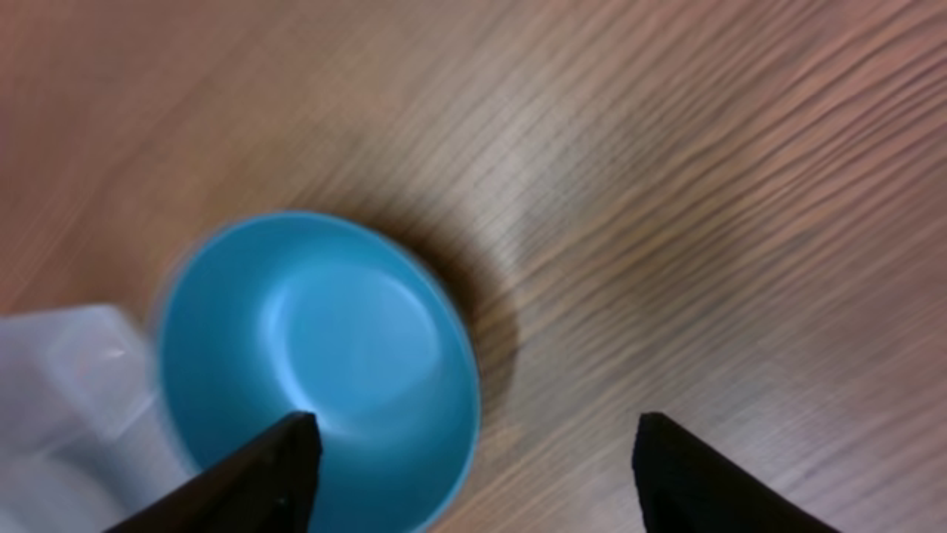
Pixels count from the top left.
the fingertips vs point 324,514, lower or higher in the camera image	higher
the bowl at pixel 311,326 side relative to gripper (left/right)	left
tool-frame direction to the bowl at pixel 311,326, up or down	down
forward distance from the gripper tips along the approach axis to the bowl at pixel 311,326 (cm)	17.2
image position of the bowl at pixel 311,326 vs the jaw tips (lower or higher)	higher
